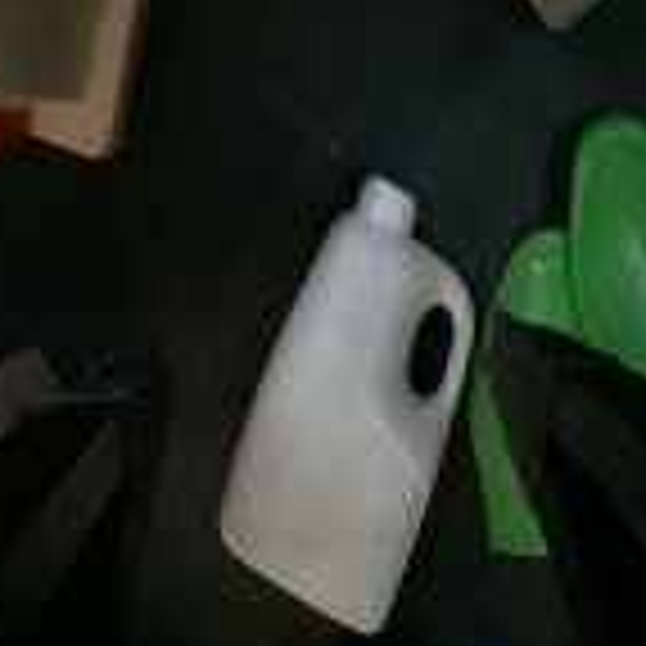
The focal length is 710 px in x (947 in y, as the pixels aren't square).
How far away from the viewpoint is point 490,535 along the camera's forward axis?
17.1 centimetres

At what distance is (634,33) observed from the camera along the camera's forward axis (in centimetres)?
15.4

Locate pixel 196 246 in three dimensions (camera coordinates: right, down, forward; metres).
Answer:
(-0.031, -0.014, 0.172)

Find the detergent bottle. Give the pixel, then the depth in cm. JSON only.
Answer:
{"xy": [345, 417], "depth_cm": 15.0}

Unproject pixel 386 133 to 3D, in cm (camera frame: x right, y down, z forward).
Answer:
(1.4, -3.3, 16.3)

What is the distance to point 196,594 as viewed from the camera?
185mm

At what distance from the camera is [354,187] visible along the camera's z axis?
16.6 cm

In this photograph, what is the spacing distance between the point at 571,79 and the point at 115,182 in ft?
0.355

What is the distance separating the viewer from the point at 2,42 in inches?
4.80

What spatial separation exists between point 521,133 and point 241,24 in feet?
0.220

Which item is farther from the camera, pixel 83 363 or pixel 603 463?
pixel 83 363

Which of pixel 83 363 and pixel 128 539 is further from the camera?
pixel 83 363

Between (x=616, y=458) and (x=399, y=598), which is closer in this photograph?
(x=616, y=458)

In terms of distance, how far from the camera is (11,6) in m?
0.122

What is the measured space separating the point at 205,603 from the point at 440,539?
62 millimetres

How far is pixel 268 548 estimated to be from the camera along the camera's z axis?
151 millimetres

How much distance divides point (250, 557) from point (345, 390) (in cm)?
3.4

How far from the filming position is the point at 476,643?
0.178 metres
